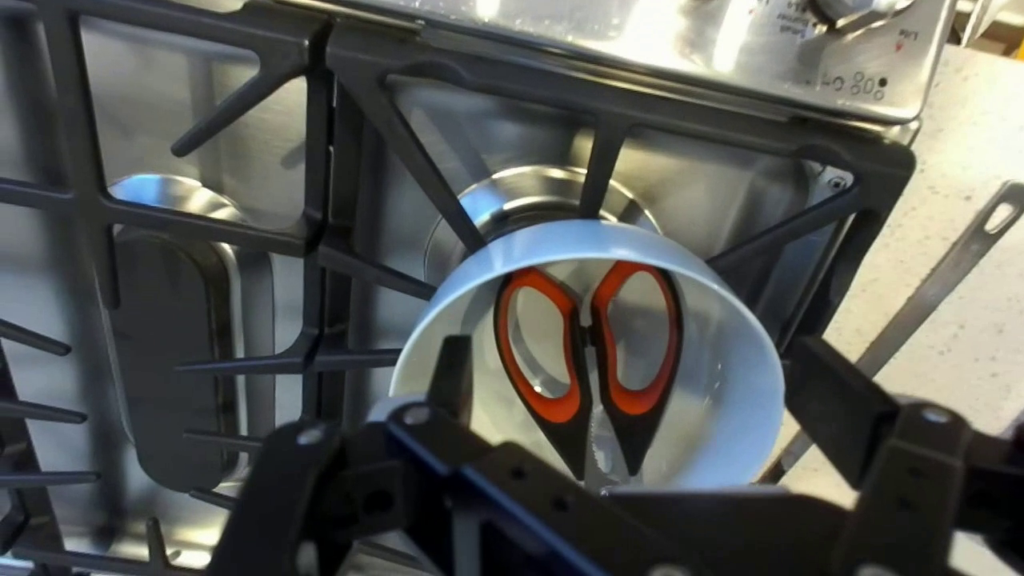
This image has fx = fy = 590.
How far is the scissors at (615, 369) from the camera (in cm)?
29.5
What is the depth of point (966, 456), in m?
0.11
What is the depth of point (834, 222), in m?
0.29
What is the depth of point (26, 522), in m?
0.50
